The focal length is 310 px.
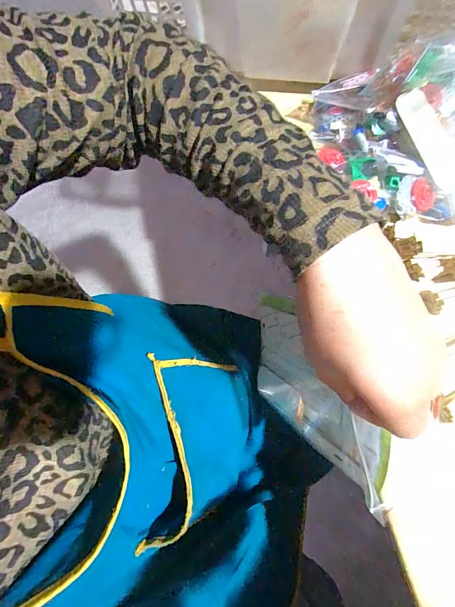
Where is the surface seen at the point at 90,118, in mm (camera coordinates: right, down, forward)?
(-86, -118, 189)

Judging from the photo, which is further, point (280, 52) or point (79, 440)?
point (280, 52)

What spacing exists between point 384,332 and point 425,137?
0.838ft

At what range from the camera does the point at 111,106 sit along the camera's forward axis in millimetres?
193

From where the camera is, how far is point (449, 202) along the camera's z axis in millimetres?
304

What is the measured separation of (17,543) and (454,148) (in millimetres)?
469

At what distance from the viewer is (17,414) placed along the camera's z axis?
0.691 feet

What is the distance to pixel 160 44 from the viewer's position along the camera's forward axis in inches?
7.25

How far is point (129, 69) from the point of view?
190 millimetres

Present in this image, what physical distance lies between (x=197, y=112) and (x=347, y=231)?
0.12m

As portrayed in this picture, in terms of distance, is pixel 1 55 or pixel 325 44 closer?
pixel 1 55

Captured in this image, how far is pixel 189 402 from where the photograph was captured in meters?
0.41

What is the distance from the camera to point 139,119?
8.04 inches

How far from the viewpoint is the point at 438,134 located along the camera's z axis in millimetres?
293

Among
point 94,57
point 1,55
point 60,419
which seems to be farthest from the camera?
point 60,419

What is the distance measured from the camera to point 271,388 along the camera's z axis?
405mm

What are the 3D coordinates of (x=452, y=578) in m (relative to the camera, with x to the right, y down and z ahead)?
(0.171, 0.205, 0.256)

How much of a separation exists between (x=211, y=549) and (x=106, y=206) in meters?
1.19

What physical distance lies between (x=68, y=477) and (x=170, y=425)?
126 millimetres

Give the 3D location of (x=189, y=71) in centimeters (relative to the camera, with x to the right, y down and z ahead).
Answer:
(-2.4, -14.5, 18.2)

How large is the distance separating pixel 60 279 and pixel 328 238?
193mm

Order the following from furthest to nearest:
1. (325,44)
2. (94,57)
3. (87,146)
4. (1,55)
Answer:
(325,44)
(87,146)
(94,57)
(1,55)

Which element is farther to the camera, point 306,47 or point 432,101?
point 306,47
